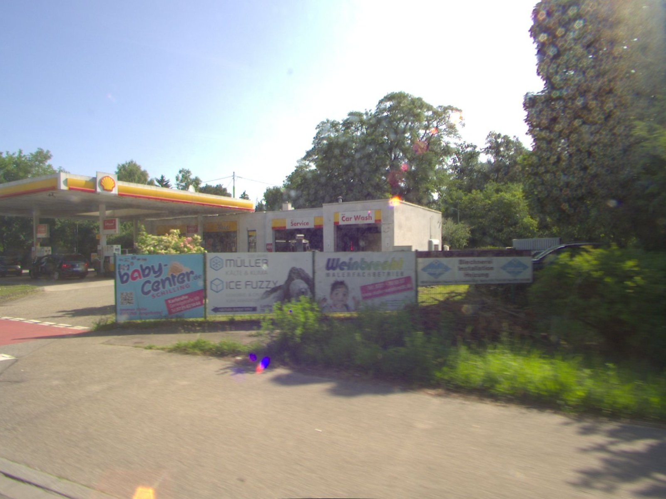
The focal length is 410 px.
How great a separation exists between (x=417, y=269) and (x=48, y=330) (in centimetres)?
827

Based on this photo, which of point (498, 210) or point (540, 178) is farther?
point (498, 210)

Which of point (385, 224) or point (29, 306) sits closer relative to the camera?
point (29, 306)

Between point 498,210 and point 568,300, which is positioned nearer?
point 568,300

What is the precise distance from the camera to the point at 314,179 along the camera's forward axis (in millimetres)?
64196

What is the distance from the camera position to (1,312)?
11711mm

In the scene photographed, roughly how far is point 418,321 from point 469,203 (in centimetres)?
5855

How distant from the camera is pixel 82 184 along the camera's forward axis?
861 inches

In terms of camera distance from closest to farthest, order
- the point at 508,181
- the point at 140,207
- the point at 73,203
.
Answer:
the point at 73,203, the point at 140,207, the point at 508,181

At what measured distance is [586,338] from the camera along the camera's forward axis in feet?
22.4

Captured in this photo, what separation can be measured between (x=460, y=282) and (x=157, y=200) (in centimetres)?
2246

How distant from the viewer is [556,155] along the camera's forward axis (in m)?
12.3

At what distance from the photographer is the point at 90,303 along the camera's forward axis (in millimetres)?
14161

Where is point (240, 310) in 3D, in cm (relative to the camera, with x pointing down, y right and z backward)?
(135, -212, -931)

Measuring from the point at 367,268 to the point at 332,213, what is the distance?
1852cm

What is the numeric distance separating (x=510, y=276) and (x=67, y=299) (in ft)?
53.0

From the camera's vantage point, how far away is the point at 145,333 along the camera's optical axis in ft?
26.4

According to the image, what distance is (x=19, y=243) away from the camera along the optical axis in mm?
45552

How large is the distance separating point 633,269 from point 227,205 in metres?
28.9

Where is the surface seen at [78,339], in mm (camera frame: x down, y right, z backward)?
(1604, -4720, -7461)

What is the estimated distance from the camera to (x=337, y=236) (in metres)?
28.6

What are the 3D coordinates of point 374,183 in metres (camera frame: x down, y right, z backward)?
(-7.46, 4.79, -48.04)

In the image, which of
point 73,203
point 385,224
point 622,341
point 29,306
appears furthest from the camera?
point 73,203
